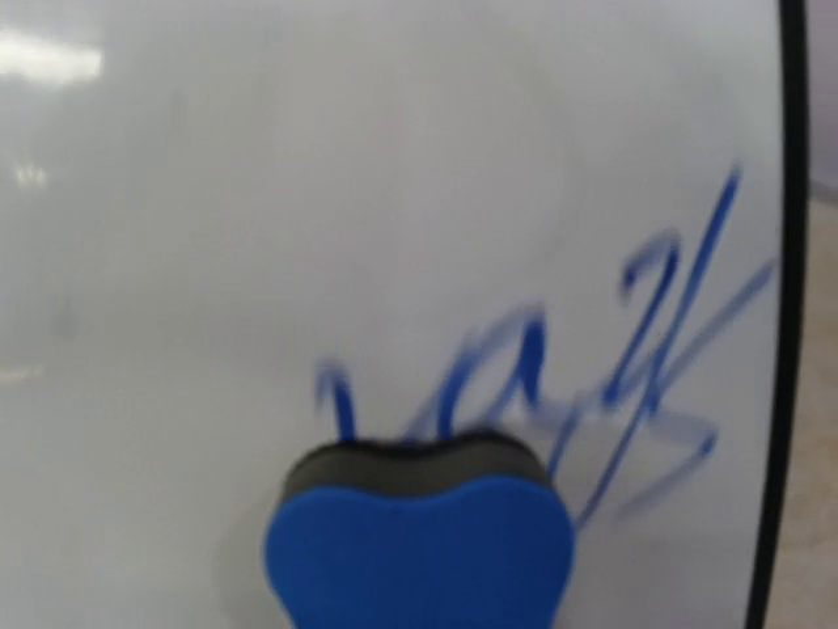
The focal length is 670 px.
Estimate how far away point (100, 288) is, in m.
0.08
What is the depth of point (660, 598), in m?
0.11
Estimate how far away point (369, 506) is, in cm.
7.7
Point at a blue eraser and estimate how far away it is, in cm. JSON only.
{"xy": [419, 549], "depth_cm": 7.7}
